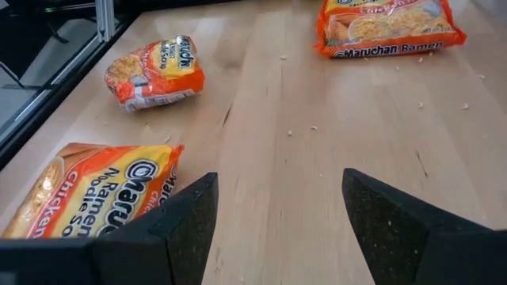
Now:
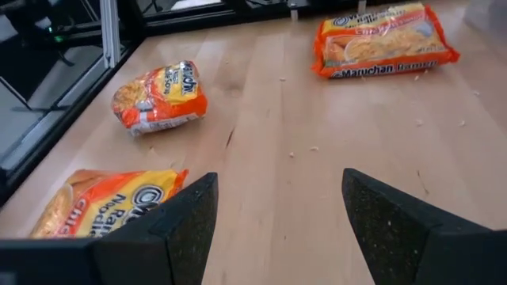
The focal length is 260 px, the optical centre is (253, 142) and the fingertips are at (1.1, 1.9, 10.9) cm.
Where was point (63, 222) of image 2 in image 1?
[54, 194]
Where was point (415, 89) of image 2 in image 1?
[419, 71]
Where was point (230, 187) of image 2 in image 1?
[226, 164]
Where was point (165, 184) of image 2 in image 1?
[159, 159]
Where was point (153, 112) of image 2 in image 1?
[148, 86]
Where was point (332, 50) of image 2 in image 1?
[335, 28]
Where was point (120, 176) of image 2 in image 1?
[113, 151]
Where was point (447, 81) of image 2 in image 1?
[452, 63]
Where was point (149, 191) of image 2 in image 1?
[143, 165]
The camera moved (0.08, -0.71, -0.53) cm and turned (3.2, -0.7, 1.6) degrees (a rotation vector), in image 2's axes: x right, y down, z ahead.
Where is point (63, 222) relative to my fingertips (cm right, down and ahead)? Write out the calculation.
Match in image 1: (54, 194)
Lens distortion: small
With the camera's turn undone = (54, 194) rotated by (-3.2, 0.7, -1.6) degrees = (58, 214)
Parallax in y = 214 - 222 = -8 px, too small to triangulate
Depth ~ 17.9 cm
Right of the camera ~ -13.3 cm
Down from the camera ~ 5.6 cm
Offset = (right, down, depth) - fingertips = (-13.3, 5.6, 17.9) - (1.1, 1.9, 10.9) = (-14.4, 3.7, 7.0) cm
Would closing now pinch that exact spot? no
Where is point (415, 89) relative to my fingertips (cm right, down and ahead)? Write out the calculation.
Match in image 1: (419, 71)
Lens distortion: small
With the camera's turn undone = (419, 71) rotated by (-3.2, 0.7, -1.6) degrees = (419, 81)
Parallax in y = 81 - 89 = -8 px, too small to triangulate
Depth ~ 26.4 cm
Right of the camera ~ 16.6 cm
Down from the camera ~ -5.4 cm
Offset = (right, down, depth) - fingertips = (16.6, -5.4, 26.4) - (1.1, 1.9, 10.9) = (15.5, -7.3, 15.5) cm
Would closing now pinch that exact spot? no
